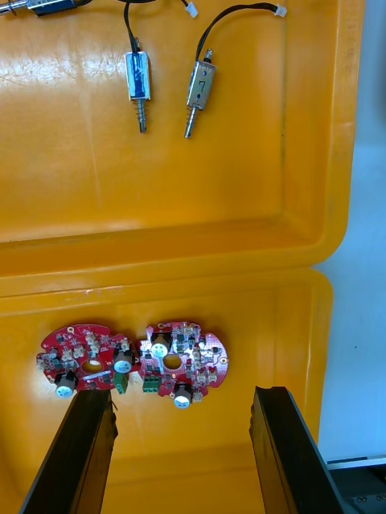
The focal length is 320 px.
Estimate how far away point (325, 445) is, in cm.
37.5
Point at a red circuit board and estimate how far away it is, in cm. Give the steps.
Pixel: (90, 354)
Opposite edges: (36, 359), (137, 354)
Apparent span = √((137 - 36)² + (359 - 354)²) = 101 px
Physical span ≈ 9.3 cm
Distance = focal length × physical span / apparent span = 320 × 9.3 / 101 = 29.5 cm
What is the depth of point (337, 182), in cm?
20.1
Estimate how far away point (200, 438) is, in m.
0.356
